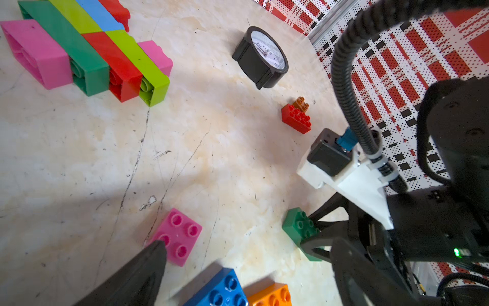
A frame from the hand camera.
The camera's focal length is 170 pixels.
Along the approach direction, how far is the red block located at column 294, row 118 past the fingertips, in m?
0.262 metres.
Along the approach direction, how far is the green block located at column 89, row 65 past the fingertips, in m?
0.092 metres.
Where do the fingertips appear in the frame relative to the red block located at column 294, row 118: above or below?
Below.
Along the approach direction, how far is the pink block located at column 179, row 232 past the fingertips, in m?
0.037 metres.
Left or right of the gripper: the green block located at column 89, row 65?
Left.
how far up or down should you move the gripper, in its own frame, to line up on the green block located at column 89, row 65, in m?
Up 0.083 metres.
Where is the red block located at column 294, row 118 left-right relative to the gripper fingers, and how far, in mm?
Right 93 millimetres.
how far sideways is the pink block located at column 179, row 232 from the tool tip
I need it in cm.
Left 5.7 centimetres.
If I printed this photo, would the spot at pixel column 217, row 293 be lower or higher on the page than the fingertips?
Lower.
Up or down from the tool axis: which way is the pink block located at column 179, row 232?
Down.
